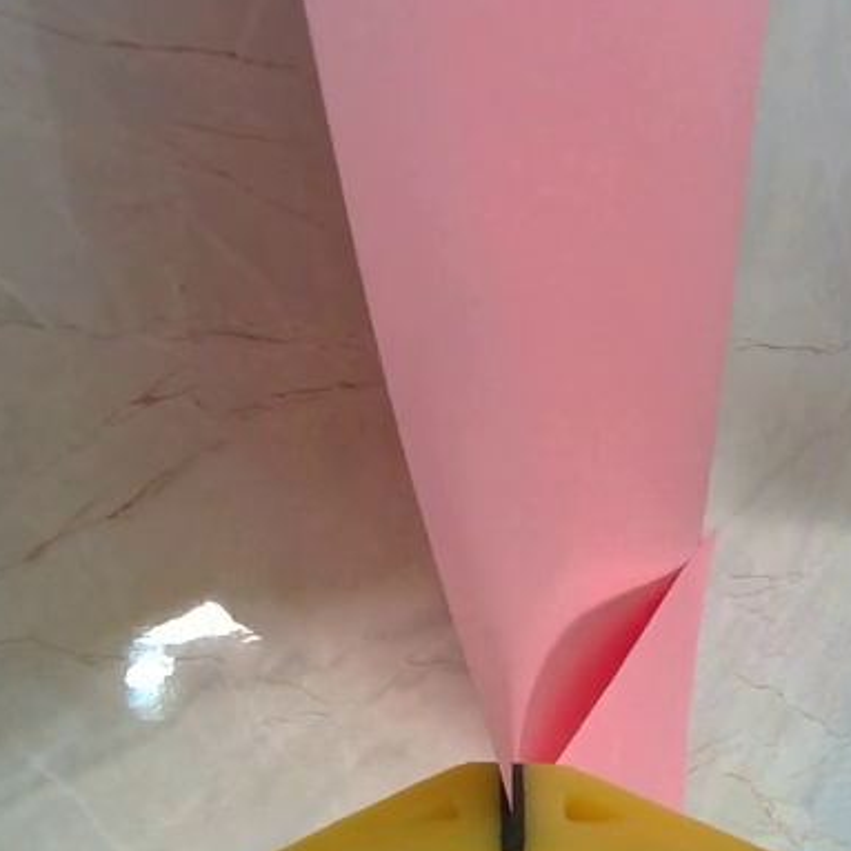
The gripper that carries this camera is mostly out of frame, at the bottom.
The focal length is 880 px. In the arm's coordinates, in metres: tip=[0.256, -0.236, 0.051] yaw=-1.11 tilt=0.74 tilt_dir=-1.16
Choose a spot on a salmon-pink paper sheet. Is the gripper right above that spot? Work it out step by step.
Salmon-pink paper sheet: pixel (543, 107)
Going straight down, the gripper lands at: (336, 661)
Gap right in the image ≈ 0.037 m
Gap up in the image ≈ 0.065 m
Image right, in the arm's axes = (cos(yaw), sin(yaw)) = (cos(-1.11), sin(-1.11)) = (0.445, -0.896)
Image up, in the arm's axes = (-sin(yaw), cos(yaw)) = (0.896, 0.445)
Move = gap right × image right + gap up × image up = 0.037 × (0.445, -0.896) + 0.065 × (0.896, 0.445) = (0.075, -0.004) m
Goal = tip + move = (0.256, -0.236) + (0.075, -0.004) = (0.331, -0.240) m
Length of the move = √(0.075² + (-0.004)²) = 0.075 m
Lined up (within 0.02 m)? 0.075 ≥ 0.02, so no
